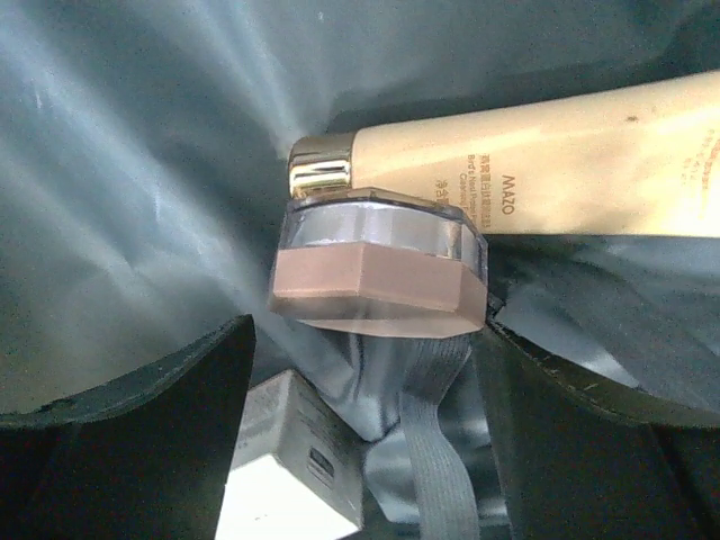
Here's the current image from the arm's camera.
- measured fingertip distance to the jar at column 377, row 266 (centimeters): 3.5
